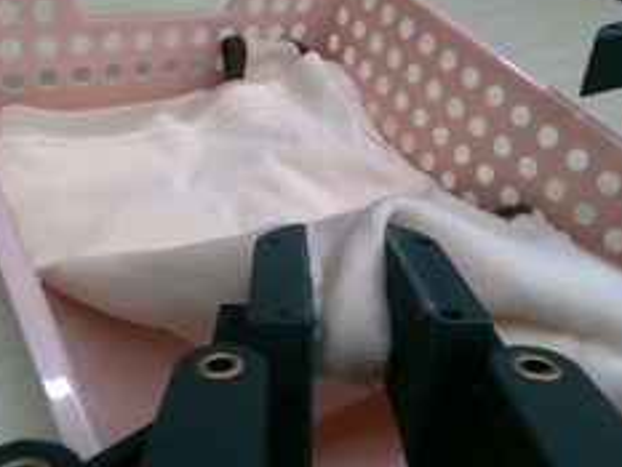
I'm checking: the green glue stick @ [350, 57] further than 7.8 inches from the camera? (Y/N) Green glue stick not found.
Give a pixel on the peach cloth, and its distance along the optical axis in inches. [180, 188], 9.9 inches
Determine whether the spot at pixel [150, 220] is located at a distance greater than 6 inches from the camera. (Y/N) Y.
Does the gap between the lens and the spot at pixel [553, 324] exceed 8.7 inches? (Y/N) N.
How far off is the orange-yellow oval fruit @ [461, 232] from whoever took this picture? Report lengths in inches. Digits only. Not visible.
